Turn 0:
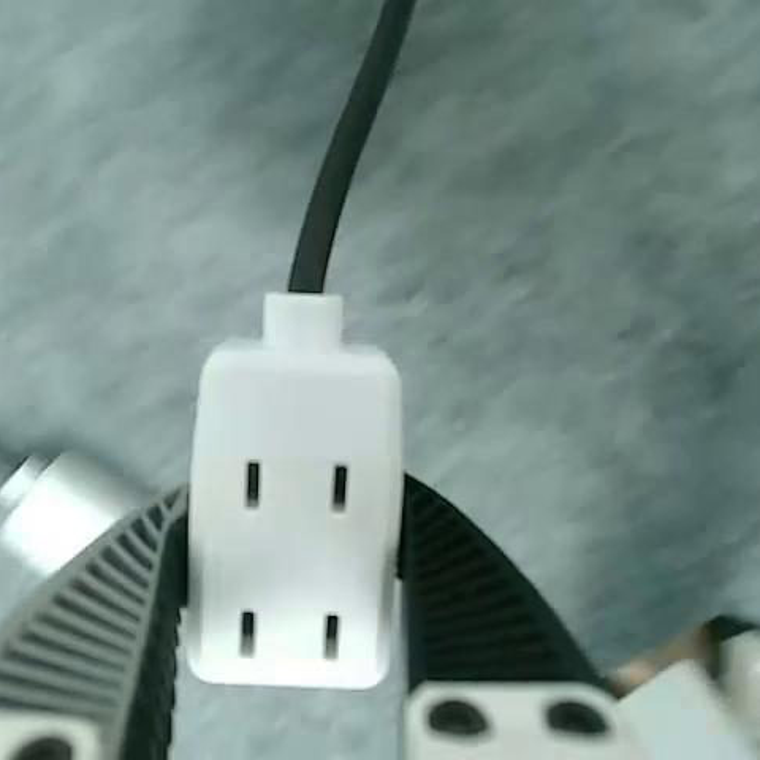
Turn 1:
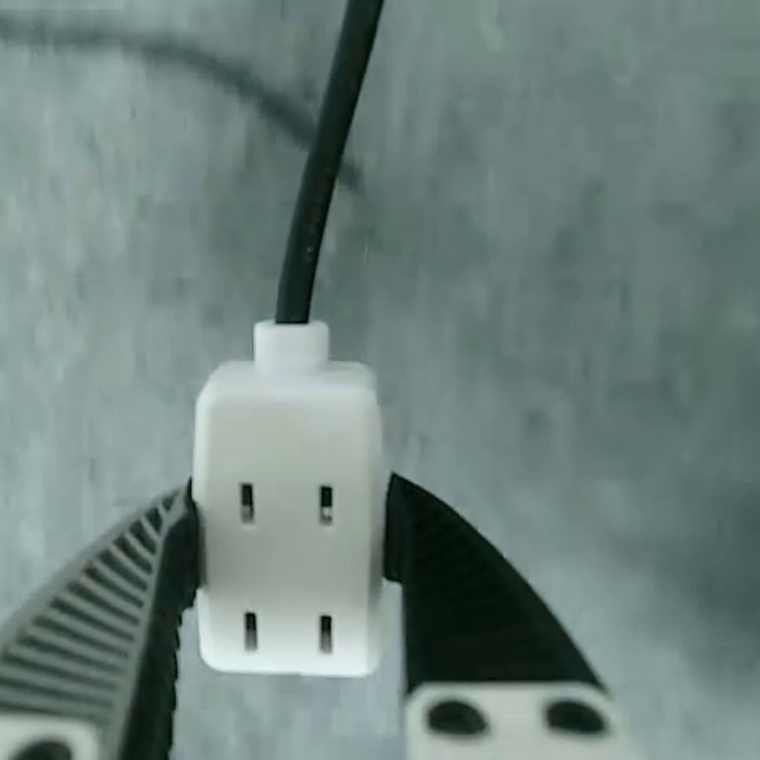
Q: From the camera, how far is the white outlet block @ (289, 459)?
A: approximately 11.4cm
